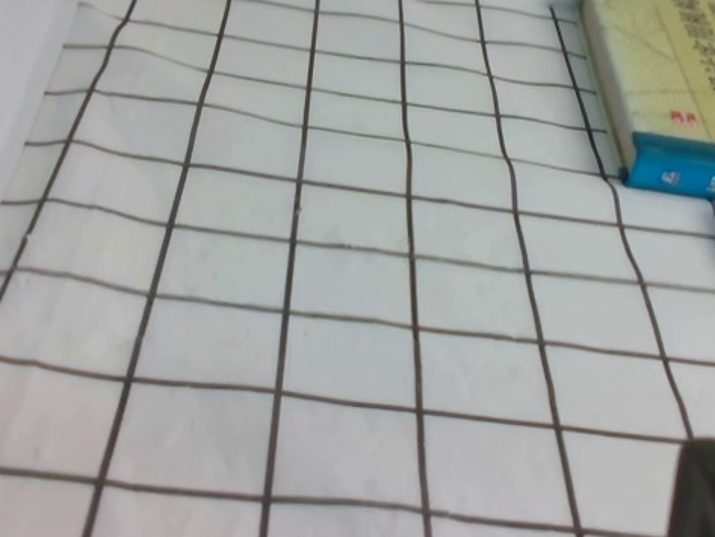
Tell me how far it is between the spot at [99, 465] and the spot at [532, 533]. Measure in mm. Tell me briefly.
Looks like 130 millimetres.
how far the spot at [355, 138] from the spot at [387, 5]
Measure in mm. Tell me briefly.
Around 139 millimetres.
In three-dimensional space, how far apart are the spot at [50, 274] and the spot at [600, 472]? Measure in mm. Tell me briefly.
198 millimetres or so.
